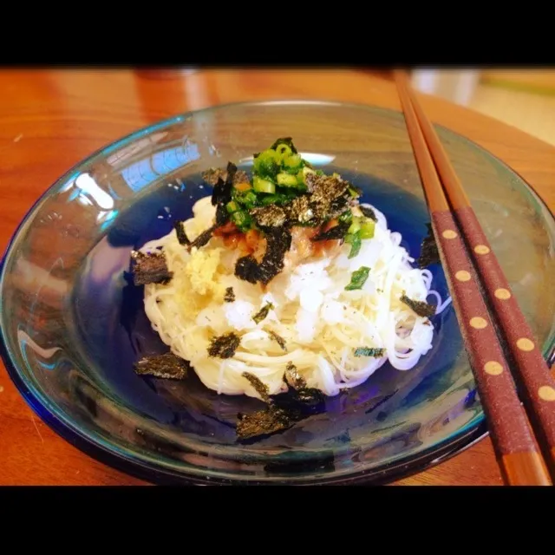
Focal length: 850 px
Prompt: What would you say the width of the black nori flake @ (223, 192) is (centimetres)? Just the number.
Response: 0.8

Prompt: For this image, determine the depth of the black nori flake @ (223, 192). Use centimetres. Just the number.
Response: 38.7

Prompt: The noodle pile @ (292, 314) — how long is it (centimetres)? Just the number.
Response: 12.9

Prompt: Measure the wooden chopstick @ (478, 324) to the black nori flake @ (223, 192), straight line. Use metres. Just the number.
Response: 0.134

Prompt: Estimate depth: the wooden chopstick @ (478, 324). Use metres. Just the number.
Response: 0.318

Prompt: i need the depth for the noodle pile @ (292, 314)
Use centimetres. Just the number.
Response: 37.9

